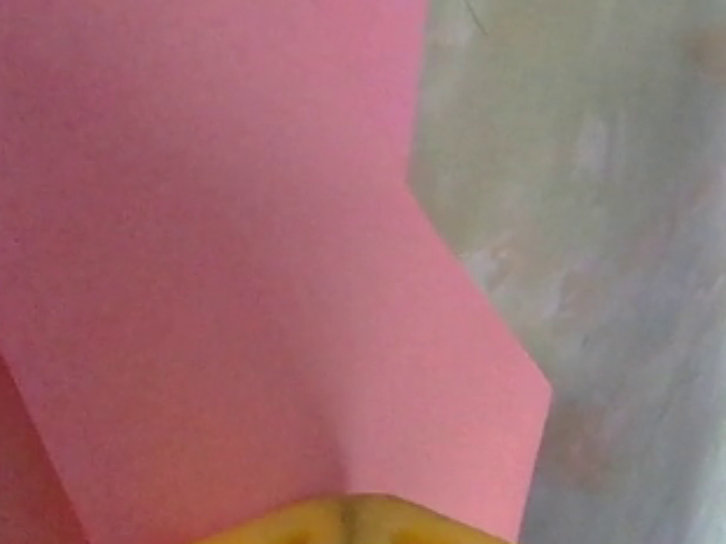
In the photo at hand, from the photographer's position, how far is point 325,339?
8.6 cm

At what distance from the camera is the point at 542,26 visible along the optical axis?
13.6 centimetres

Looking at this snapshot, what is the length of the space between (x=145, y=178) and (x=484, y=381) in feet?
0.190

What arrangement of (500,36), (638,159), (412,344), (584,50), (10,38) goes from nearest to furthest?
(10,38)
(412,344)
(500,36)
(584,50)
(638,159)

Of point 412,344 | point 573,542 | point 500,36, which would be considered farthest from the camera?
point 573,542

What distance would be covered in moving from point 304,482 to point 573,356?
0.341 feet

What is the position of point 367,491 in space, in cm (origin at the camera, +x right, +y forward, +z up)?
(0.0, 9.8, -2.3)

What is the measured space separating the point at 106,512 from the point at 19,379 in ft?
0.047

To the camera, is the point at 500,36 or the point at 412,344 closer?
the point at 412,344

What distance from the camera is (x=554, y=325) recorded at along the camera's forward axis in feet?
0.560

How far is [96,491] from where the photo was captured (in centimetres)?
7.7

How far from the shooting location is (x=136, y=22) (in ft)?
0.216

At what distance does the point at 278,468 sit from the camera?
86 mm

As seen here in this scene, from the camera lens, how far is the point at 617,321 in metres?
0.196

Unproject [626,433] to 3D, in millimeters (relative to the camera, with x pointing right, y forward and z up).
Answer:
(62, 221, -38)

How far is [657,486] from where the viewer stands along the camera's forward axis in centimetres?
25.4

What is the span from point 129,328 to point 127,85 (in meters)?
0.019

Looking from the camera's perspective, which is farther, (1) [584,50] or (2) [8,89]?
(1) [584,50]

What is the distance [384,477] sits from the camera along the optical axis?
100 mm

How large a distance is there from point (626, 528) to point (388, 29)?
18.5 cm

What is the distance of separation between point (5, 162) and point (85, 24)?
11 millimetres

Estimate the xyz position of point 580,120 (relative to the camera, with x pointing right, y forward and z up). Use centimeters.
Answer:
(3.7, 15.6, 2.6)

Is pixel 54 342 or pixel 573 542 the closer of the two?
pixel 54 342
